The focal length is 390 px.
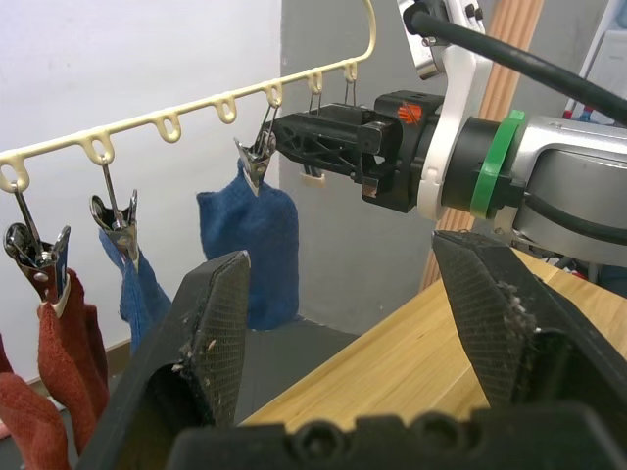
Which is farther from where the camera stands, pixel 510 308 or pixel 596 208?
pixel 596 208

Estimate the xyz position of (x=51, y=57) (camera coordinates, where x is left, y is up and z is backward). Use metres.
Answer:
(0.523, 0.351, -0.760)

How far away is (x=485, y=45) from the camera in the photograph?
0.12 metres

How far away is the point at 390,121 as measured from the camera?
193 mm

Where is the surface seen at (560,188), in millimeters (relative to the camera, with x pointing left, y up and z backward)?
(-106, 19, -165)

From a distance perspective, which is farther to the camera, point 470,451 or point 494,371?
point 494,371

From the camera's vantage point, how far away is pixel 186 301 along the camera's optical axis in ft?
0.25

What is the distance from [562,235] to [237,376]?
0.516 feet

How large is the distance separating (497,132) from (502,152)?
0.01 m

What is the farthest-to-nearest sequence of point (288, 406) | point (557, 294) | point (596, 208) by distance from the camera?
point (288, 406) → point (596, 208) → point (557, 294)

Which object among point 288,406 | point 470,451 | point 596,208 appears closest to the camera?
point 470,451

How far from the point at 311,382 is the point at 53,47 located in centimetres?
82.1

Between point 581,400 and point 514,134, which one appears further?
point 514,134

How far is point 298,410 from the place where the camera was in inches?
13.37

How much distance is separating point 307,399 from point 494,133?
0.28 metres

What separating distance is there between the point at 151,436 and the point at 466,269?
68 mm

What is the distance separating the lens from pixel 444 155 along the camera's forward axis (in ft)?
0.61

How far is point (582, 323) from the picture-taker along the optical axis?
0.07 m

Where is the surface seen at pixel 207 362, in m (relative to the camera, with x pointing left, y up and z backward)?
(0.019, -0.023, -0.068)

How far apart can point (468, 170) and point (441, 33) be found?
7.4 centimetres

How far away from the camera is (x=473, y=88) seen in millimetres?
179

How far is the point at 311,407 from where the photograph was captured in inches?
13.51

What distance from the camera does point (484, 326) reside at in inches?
3.01
